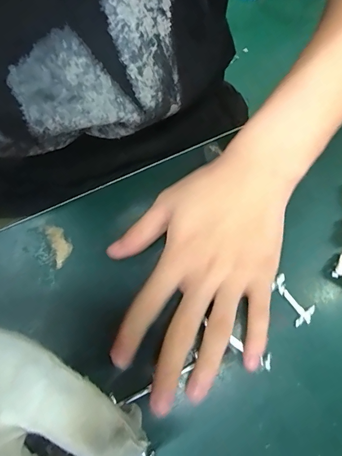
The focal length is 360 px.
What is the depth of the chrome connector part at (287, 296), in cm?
26.9
